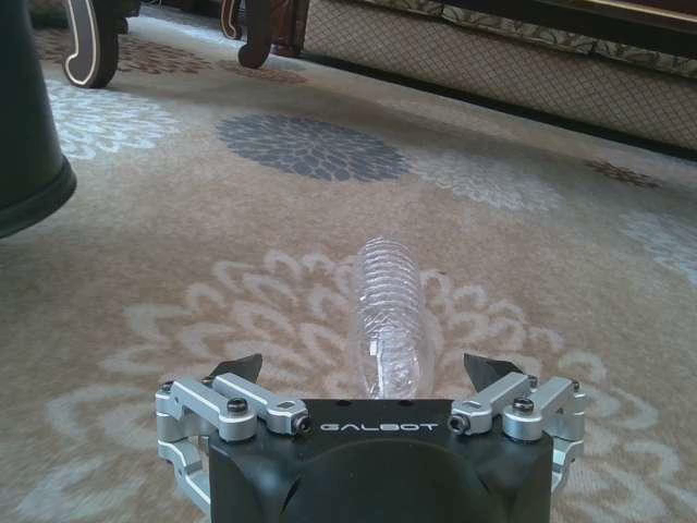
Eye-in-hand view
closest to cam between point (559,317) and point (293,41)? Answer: Point (559,317)
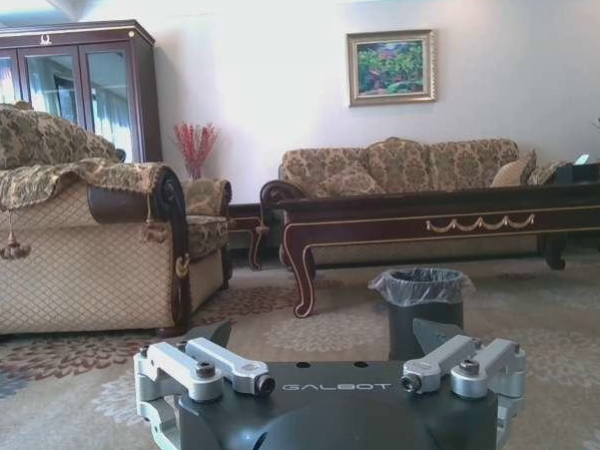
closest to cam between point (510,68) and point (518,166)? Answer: Point (518,166)
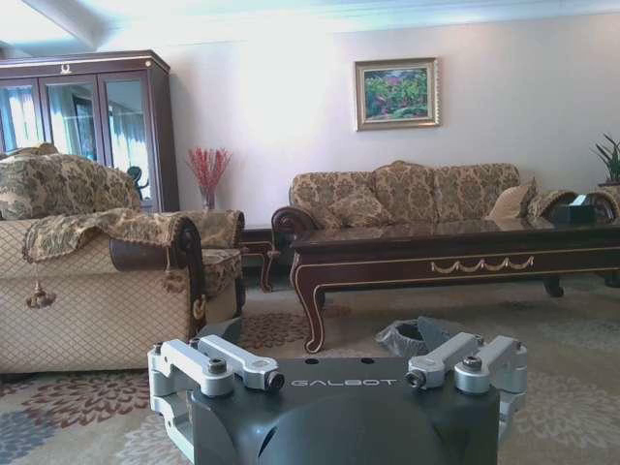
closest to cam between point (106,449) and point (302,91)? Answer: Point (106,449)
